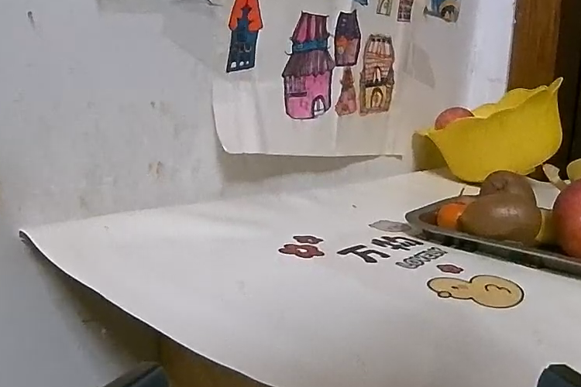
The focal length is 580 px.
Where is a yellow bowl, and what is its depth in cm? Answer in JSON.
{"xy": [517, 131], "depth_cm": 70.8}
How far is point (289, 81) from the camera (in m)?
0.559
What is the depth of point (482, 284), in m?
0.383
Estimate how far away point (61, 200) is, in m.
0.378
